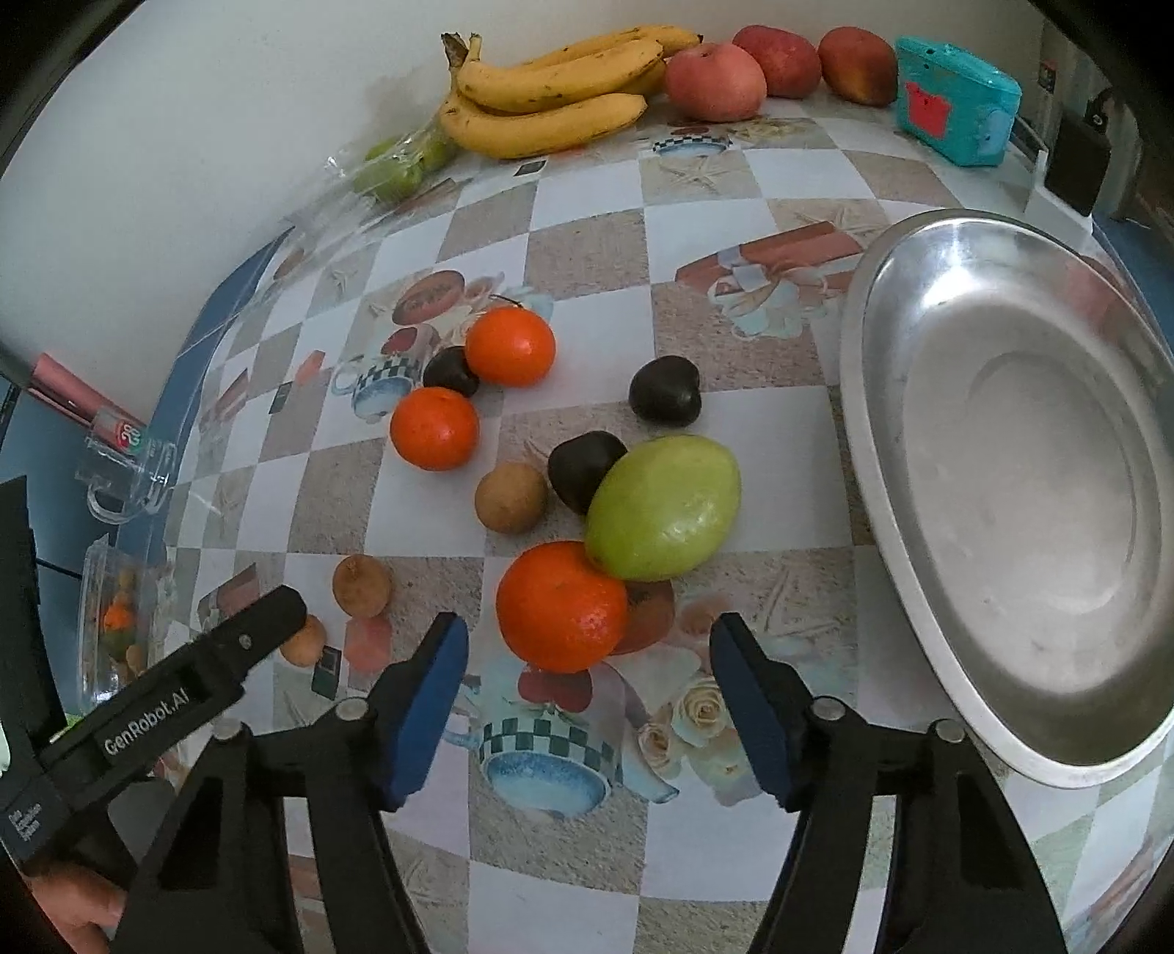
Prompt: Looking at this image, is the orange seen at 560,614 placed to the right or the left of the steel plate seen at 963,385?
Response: left

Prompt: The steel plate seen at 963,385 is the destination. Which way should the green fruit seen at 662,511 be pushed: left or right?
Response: right

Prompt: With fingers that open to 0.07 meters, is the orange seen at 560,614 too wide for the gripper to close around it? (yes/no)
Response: no

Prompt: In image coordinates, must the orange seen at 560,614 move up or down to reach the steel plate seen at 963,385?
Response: up

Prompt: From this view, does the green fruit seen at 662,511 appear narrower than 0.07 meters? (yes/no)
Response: yes

